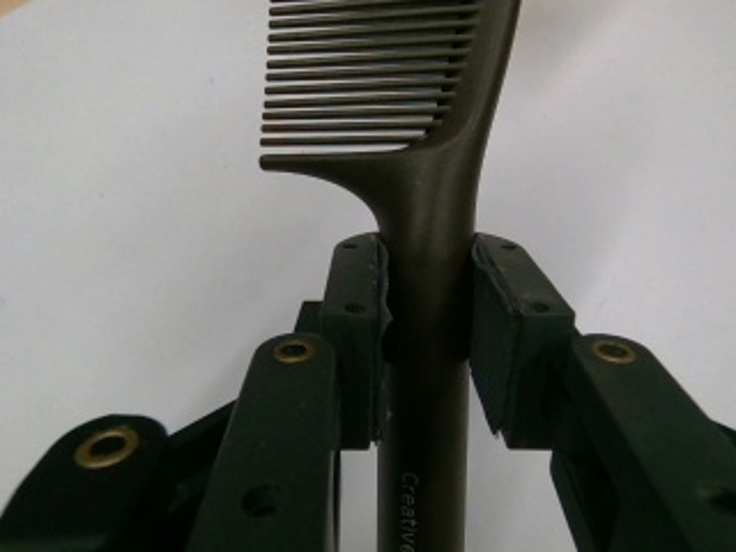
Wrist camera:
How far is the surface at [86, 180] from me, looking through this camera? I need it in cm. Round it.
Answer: The camera is 20 cm from the surface at [86, 180].
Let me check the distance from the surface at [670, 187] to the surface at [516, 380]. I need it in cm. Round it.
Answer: Somewhere around 17 cm.
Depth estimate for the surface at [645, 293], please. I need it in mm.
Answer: It's roughly 176 mm from the lens.
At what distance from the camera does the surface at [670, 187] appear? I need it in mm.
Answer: Roughly 198 mm.
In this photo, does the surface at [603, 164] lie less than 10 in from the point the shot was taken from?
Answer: yep
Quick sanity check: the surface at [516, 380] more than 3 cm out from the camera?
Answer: yep
